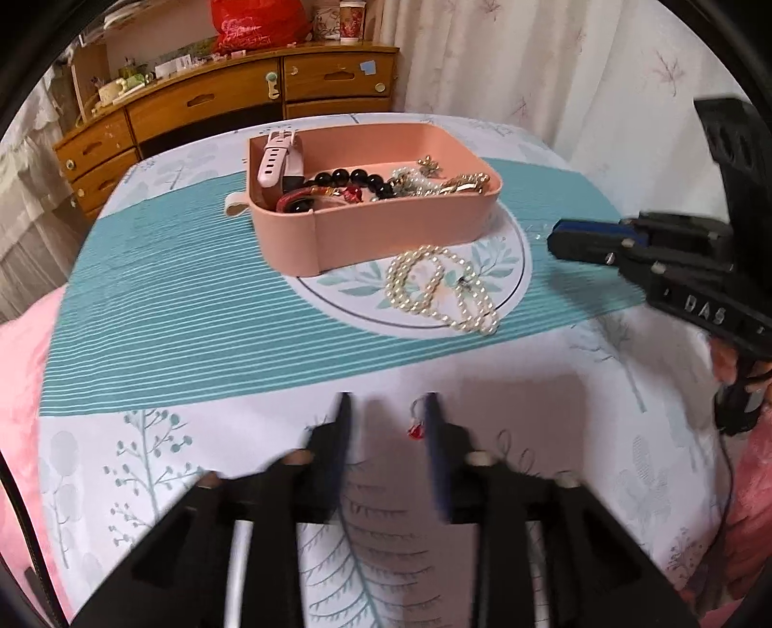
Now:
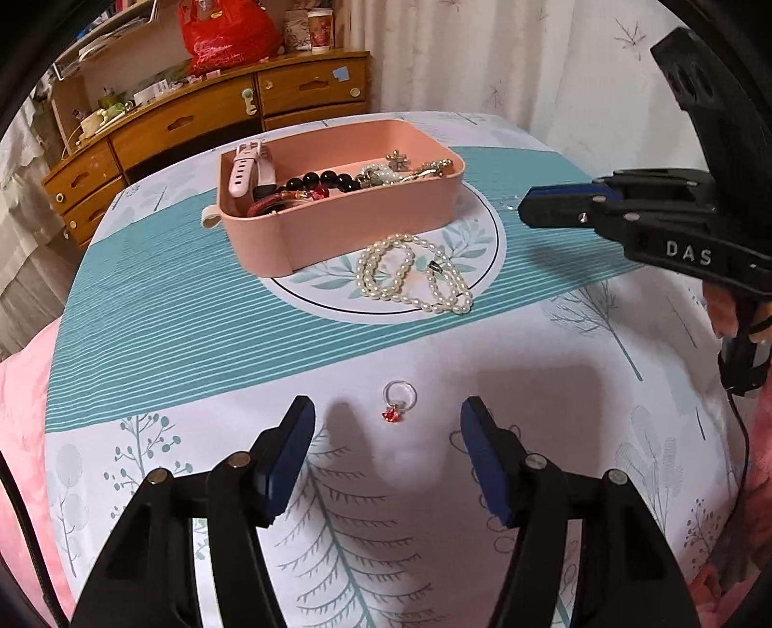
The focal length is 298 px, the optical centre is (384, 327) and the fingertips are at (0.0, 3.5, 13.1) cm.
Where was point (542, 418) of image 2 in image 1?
[552, 442]
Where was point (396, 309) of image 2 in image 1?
[425, 324]
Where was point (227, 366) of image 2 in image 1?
[245, 367]
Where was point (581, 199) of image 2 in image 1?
[610, 240]
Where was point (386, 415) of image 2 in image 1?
[411, 432]
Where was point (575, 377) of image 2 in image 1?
[586, 403]
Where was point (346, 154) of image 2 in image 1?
[377, 154]
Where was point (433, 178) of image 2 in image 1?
[471, 194]
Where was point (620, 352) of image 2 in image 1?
[627, 383]
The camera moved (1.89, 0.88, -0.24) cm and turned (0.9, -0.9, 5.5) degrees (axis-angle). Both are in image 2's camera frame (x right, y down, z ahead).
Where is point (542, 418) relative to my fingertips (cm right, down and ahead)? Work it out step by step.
Same point in image 1: (552, 442)
Lens distortion: too large to triangulate
Depth by eye ≈ 14.0 cm
Right of the camera ≈ 8.6 cm
Down from the camera ≈ 4.9 cm
Offset = (right, down, depth) - fingertips = (8.6, 4.9, 14.0) - (0.0, 3.5, 13.1) = (8.6, 1.4, 0.9) cm
Would the fingertips close on that exact spot? no
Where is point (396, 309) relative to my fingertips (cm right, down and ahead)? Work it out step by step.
Same point in image 1: (425, 324)
Lens distortion: small
With the camera's turn undone = (425, 324) rotated by (-0.9, 0.9, -5.5) degrees = (430, 325)
Disparity in x = 430 - 396 = 34 px
Pixels from centre = 430 - 384 = 46 px
Depth = (focal length * move right - pixels from centre * move ahead) / disparity = (298 * 1.89 - 46 * (-0.24)) / 34 = (563.22 - (-11.04)) / 34 = 574.26 / 34 = 16.9 cm
Right of the camera = (x - centre x) * depth / focal length = (396 - 384) * 16.9 / 298 = 0.7 cm
Down from the camera = (y - centre y) * depth / focal length = (309 - 327) * 16.9 / 298 = -1.0 cm
Offset = (right, down, depth) - fingertips = (0.7, -1.0, 16.9) - (0.0, 3.5, 13.1) = (0.7, -4.5, 3.8) cm
Would the fingertips close on that exact spot? no
